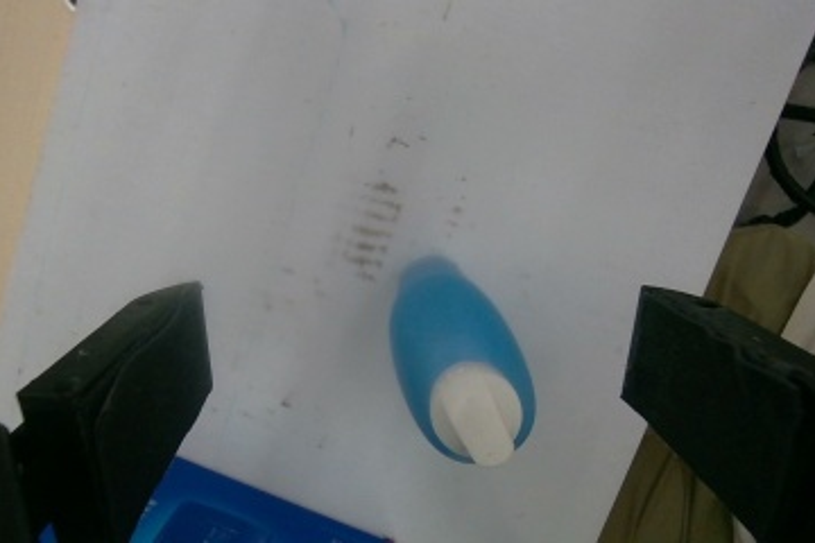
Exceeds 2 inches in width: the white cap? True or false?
False

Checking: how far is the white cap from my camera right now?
~6.8 inches

